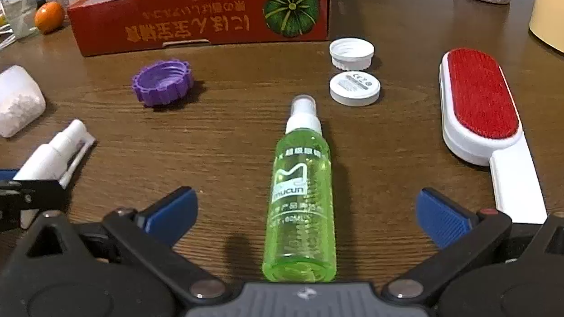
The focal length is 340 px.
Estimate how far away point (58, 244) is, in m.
0.07
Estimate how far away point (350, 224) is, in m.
0.17
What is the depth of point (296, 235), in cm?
13.6
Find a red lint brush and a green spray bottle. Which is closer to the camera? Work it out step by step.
Red lint brush: pixel (482, 123), depth ≈ 19.4 cm
Green spray bottle: pixel (301, 218), depth ≈ 14.2 cm
Compare the depths: 14.2 < 19.4
Closer to the camera: green spray bottle
